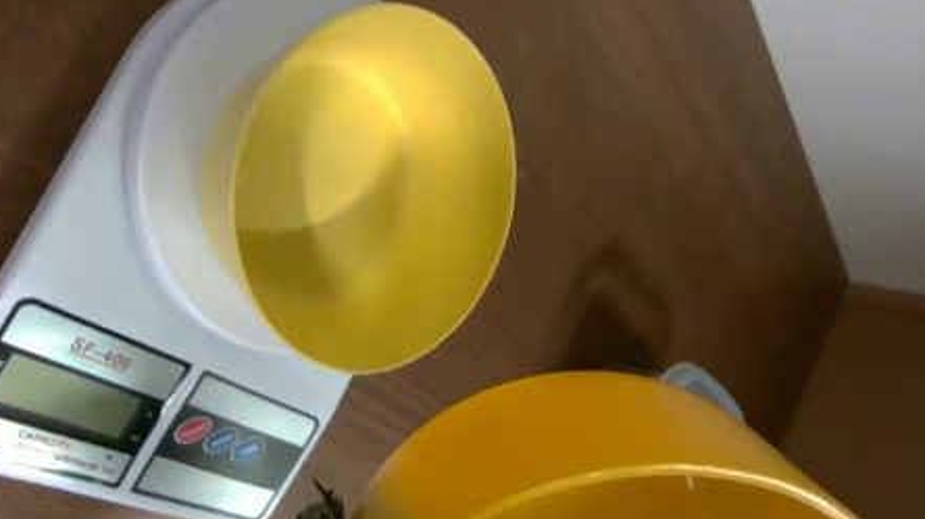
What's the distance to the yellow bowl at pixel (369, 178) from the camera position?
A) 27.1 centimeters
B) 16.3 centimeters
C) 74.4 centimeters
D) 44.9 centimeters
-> A)
